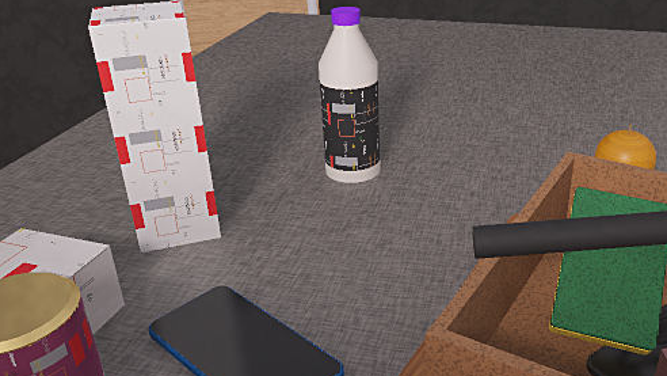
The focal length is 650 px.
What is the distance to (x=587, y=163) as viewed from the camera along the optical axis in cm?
59.9

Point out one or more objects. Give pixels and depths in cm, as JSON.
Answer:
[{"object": "phone", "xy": [247, 356], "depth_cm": 49.8}, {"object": "box", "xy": [156, 121], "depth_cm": 58.9}, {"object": "bottle", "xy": [349, 101], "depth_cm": 69.7}]

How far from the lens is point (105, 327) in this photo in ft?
1.811

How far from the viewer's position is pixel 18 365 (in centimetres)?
38.2

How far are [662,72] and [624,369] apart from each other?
2.400 ft

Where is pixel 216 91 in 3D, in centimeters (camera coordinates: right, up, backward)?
(-18.0, 15.1, -103.2)

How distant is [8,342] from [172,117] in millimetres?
262

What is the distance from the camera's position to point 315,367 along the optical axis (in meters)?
0.482

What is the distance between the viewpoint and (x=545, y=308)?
0.525 meters

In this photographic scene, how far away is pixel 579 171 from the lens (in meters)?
0.608

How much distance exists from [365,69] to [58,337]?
0.408 metres

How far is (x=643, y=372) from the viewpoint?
17.55 inches

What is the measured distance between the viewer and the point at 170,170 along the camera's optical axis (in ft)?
2.012

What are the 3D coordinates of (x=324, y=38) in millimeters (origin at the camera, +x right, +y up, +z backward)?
(-15, 292, -1269)
